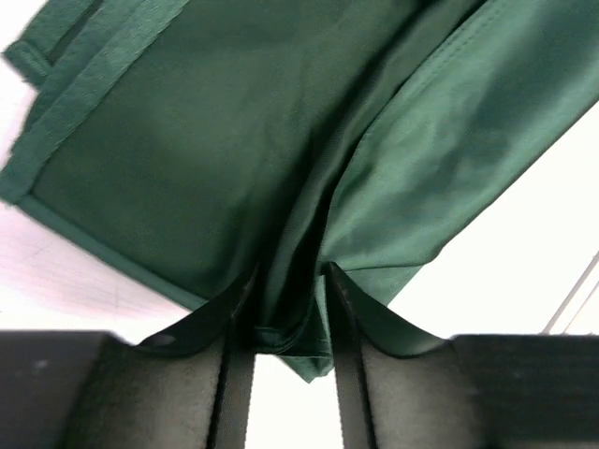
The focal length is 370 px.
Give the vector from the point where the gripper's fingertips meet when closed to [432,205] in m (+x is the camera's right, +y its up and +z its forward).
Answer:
(0.060, 0.027, 0.008)

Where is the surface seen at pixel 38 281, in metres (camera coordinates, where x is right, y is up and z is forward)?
(-0.091, -0.019, 0.127)

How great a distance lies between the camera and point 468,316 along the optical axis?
214 millimetres

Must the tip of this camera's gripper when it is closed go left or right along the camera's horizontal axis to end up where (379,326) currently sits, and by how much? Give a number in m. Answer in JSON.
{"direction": "right", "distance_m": 0.021}

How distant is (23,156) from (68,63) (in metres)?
0.032

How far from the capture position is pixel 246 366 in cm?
10.5

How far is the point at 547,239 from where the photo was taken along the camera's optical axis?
21.9 cm

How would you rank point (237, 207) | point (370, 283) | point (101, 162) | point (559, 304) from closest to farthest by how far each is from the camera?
point (101, 162), point (237, 207), point (370, 283), point (559, 304)

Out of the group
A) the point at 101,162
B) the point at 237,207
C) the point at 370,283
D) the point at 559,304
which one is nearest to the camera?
the point at 101,162

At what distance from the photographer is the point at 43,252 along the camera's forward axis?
4.90 inches

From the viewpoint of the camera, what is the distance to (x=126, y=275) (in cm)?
13.7

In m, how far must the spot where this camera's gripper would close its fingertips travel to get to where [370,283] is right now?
0.038

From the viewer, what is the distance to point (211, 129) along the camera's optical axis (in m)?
0.129

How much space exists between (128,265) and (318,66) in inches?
3.98

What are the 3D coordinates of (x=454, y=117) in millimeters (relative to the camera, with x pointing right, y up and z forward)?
(65, 46, 155)

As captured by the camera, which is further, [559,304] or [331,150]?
[559,304]

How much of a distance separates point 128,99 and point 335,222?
85 mm

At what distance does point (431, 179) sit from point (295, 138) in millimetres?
62

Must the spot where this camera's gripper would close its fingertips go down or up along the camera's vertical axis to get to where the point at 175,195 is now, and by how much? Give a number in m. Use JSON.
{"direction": "up", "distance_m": 0.029}

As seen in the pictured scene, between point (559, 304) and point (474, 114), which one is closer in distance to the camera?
point (474, 114)

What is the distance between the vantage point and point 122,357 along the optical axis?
3.9cm

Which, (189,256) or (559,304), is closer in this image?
(189,256)

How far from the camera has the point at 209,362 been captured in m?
0.062

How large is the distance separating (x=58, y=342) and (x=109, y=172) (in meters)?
0.101

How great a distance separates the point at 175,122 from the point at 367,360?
0.099 m

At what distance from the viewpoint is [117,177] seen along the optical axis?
12.3 centimetres

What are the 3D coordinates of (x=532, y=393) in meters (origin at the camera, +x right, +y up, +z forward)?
(0.020, -0.014, 0.031)
